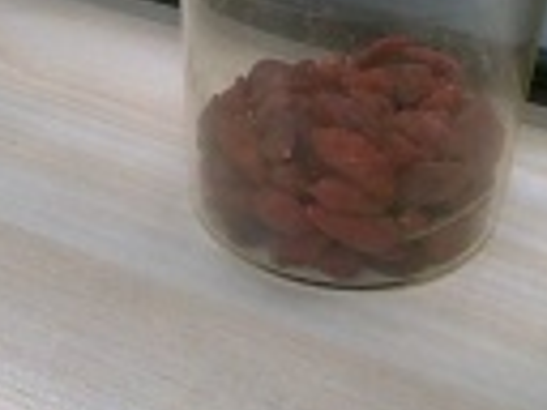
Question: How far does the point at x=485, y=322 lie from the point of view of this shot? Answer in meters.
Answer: Around 0.172 meters.

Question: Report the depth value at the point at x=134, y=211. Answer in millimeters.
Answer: Somewhere near 192 millimeters.

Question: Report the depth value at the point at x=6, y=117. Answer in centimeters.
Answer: That's 21.6 centimeters.

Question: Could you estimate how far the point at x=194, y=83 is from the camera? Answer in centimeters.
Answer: Depth: 16.9 centimeters.

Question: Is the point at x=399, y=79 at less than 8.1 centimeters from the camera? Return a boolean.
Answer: False

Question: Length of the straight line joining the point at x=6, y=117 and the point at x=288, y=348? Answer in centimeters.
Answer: Roughly 9.5 centimeters.

